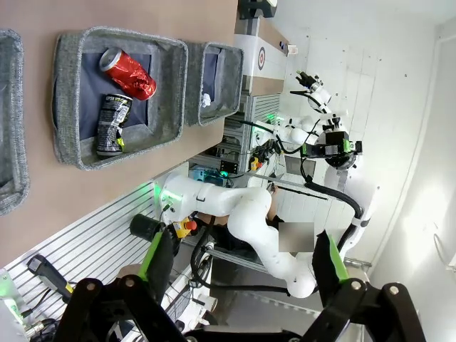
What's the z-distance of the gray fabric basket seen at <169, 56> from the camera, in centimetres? 52.8
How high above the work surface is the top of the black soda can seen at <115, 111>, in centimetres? 5.5
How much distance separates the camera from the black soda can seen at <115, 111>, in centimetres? 41.7
